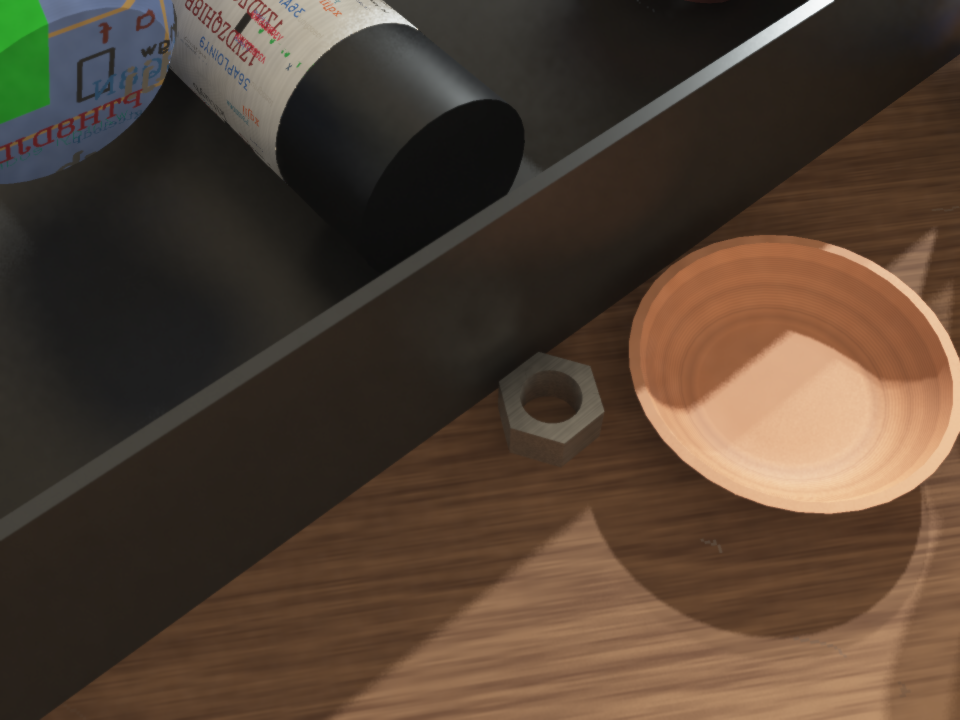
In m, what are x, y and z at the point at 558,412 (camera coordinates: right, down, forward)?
(0.022, 0.015, 0.308)

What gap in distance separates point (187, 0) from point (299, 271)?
0.09 metres

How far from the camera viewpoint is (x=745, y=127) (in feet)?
1.01

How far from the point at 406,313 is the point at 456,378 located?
44mm

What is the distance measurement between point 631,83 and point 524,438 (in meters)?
0.15

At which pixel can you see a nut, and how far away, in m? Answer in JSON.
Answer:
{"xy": [559, 385], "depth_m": 0.305}

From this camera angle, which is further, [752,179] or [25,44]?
[752,179]

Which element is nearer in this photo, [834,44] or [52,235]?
[834,44]

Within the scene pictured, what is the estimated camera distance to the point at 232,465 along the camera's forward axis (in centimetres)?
24.3

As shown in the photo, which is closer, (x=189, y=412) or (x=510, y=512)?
(x=189, y=412)

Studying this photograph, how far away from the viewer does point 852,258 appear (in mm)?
316

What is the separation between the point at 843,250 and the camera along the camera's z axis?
1.043 ft

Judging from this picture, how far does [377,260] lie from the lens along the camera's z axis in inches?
12.19

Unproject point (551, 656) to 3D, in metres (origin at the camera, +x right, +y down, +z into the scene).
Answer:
(0.018, 0.073, 0.270)

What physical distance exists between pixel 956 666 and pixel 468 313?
0.15 meters

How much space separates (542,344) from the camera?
314 mm

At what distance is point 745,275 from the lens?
32.2 centimetres

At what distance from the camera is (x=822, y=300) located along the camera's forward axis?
0.32m
